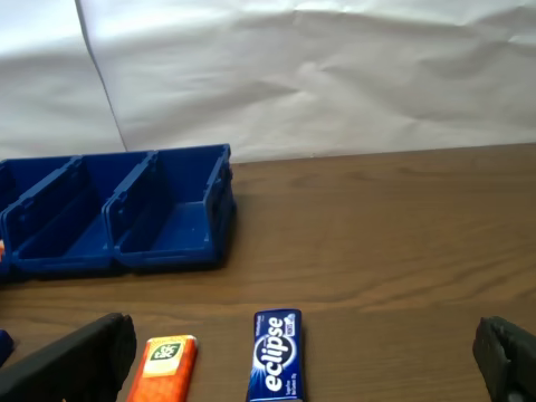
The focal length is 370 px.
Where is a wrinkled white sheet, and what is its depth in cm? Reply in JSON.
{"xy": [292, 78], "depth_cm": 55.2}
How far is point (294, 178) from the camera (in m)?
0.563
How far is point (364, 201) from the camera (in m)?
0.490
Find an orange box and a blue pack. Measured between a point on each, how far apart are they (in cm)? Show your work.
Orange box: at (162, 377), depth ≈ 25.9 cm
Blue pack: at (277, 369), depth ≈ 25.3 cm
Difference in the image plane ≈ 8.3 cm
Depth difference = 25.9 - 25.3 = 0.6 cm
Total distance = √(difference in the image plane² + depth difference²) = √(8.3² + 0.6²) = 8.3 cm
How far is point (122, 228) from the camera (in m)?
0.366
